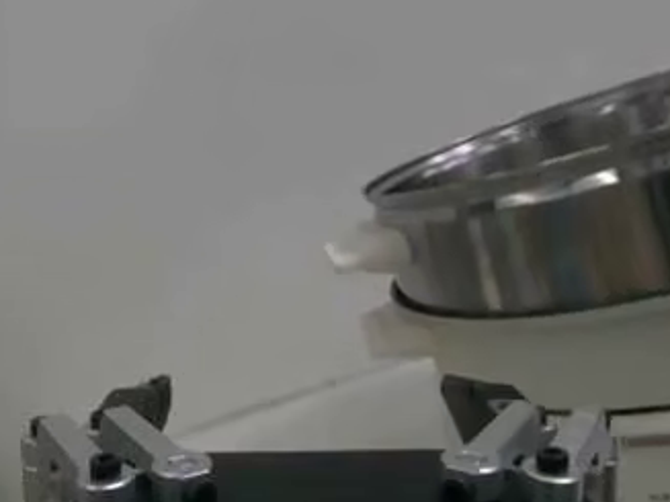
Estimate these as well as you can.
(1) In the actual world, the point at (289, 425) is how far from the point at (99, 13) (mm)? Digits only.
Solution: 472
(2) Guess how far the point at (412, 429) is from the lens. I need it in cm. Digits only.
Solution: 59.0
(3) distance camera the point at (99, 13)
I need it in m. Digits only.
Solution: 0.686
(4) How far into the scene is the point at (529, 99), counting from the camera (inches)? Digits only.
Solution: 28.8
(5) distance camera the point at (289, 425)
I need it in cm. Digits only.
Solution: 68.5
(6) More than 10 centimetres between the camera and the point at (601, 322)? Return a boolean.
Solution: True
